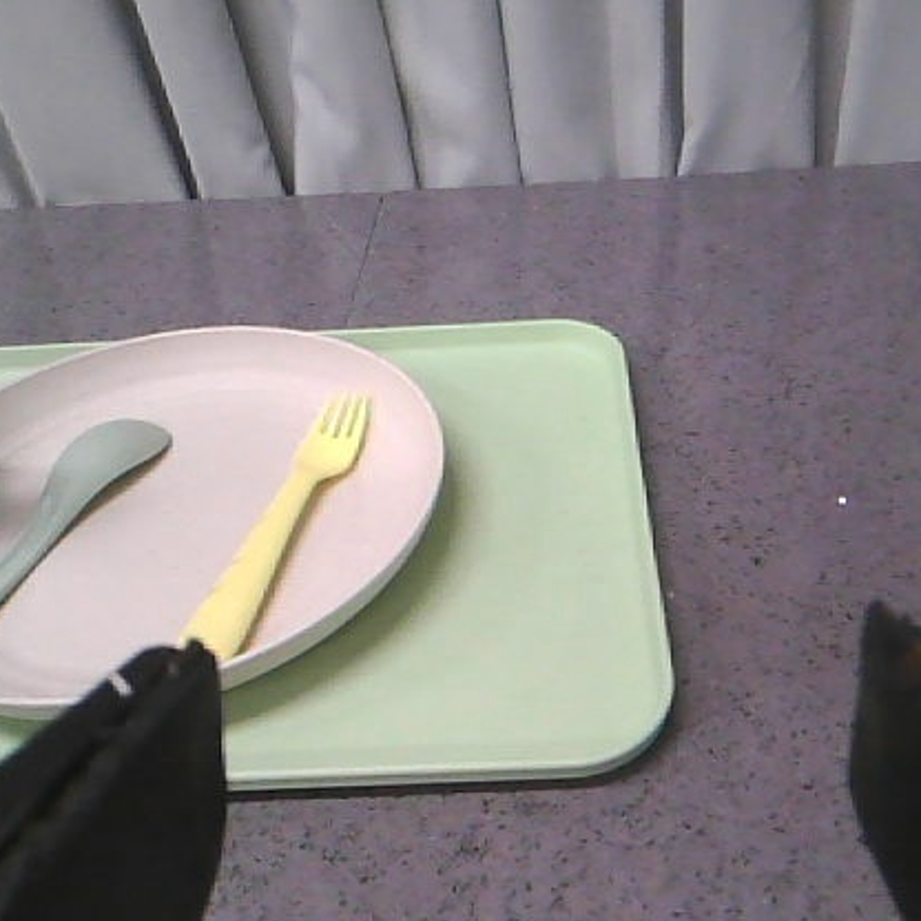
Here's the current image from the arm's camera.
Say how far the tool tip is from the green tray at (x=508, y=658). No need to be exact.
The Euclidean distance from the gripper fingertips to the green tray is 11 inches.
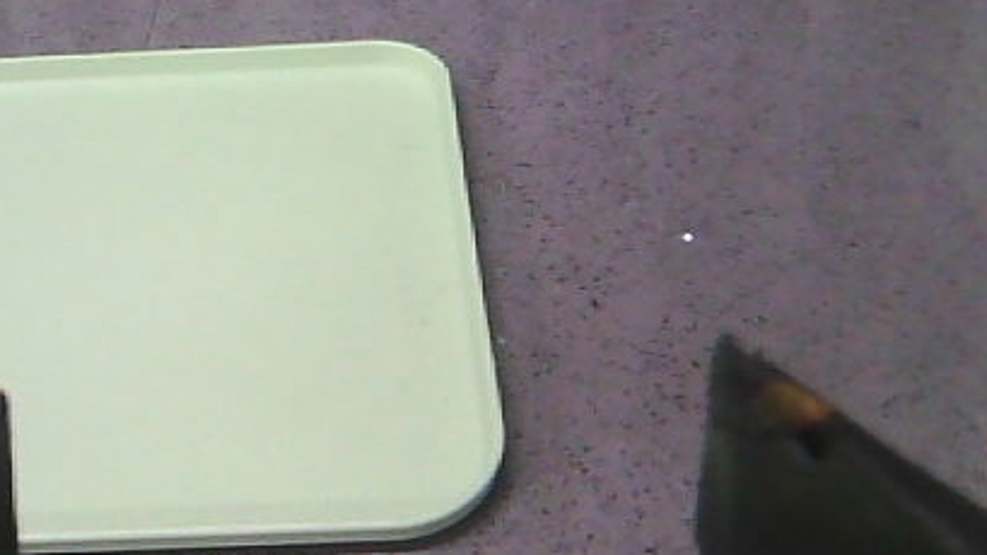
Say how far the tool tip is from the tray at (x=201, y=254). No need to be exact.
The Euclidean distance from the gripper fingertips to the tray is 13 inches.
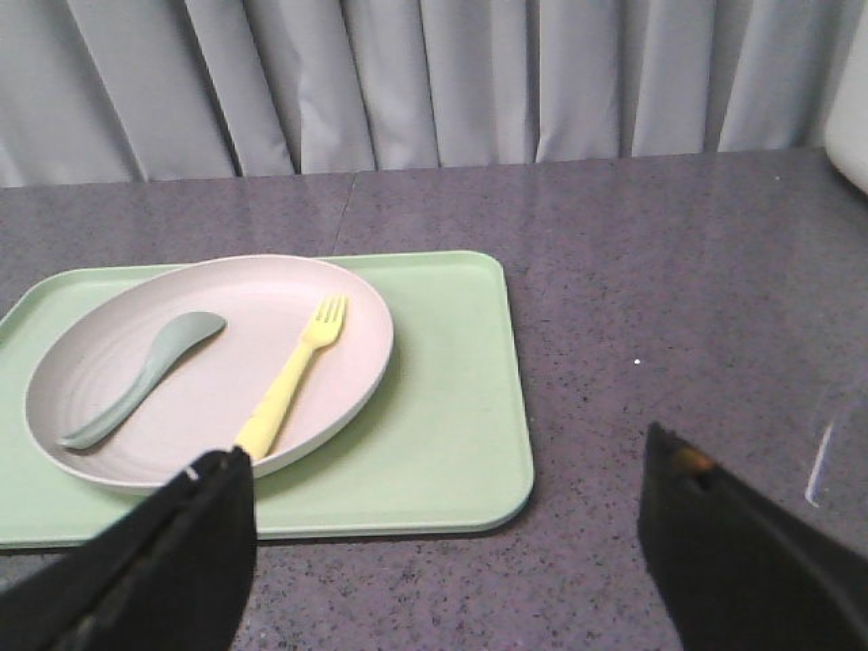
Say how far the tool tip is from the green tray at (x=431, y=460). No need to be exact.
The Euclidean distance from the gripper fingertips to the green tray is 10 inches.
